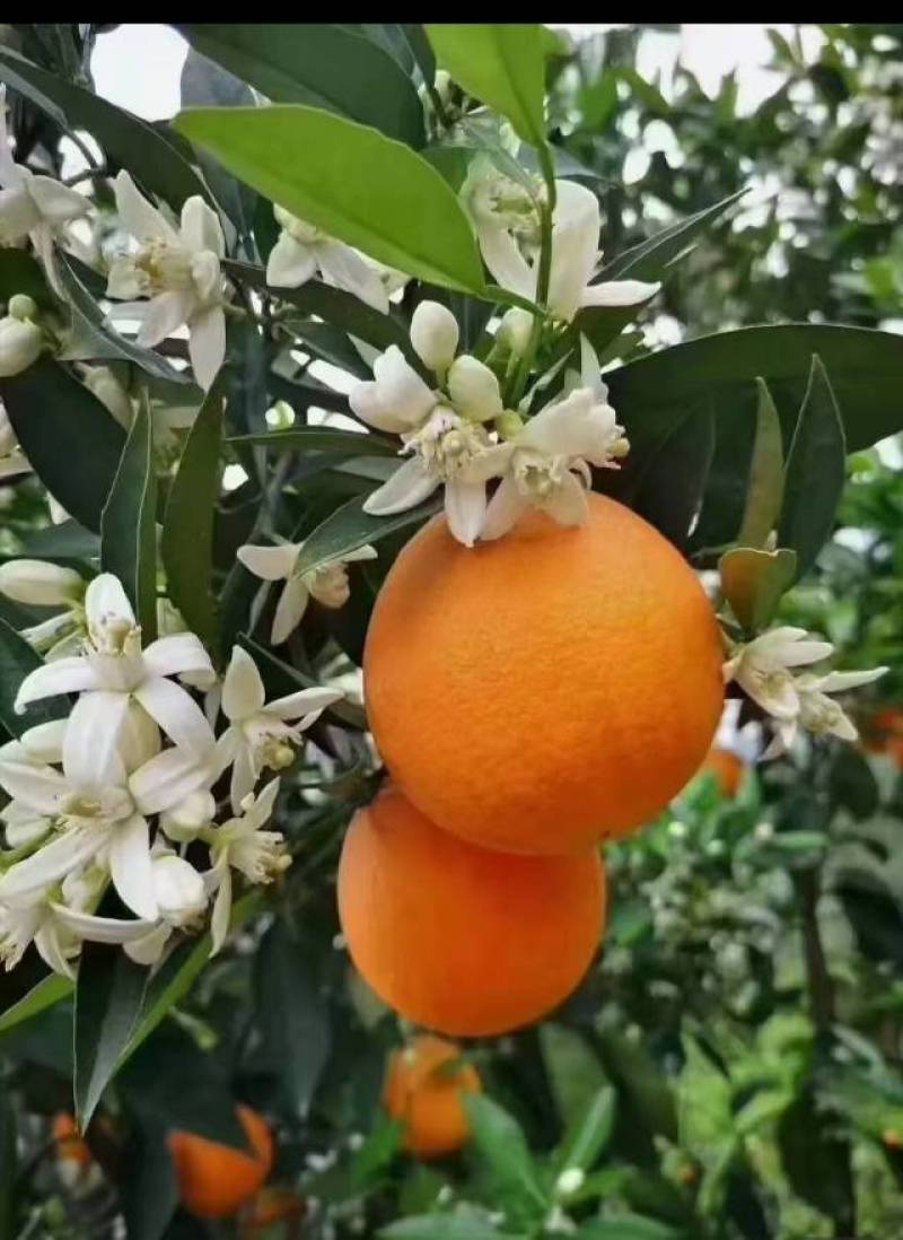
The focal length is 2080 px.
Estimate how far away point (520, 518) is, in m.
0.422
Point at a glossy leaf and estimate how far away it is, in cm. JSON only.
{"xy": [347, 186], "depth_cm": 37.5}
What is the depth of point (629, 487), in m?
0.474
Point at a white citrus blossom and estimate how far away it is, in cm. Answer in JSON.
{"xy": [174, 276], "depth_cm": 44.8}
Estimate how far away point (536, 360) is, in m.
0.442
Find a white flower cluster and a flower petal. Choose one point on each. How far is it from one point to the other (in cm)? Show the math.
White flower cluster: at (473, 441), depth ≈ 40.6 cm
Flower petal: at (132, 867), depth ≈ 41.4 cm
Offset across the image ≈ 10.8 cm
Depth offset = 41.4 - 40.6 = 0.8 cm
Distance = sqrt(offset across the image^2 + depth offset^2) = sqrt(10.8^2 + 0.8^2) = 10.8 cm
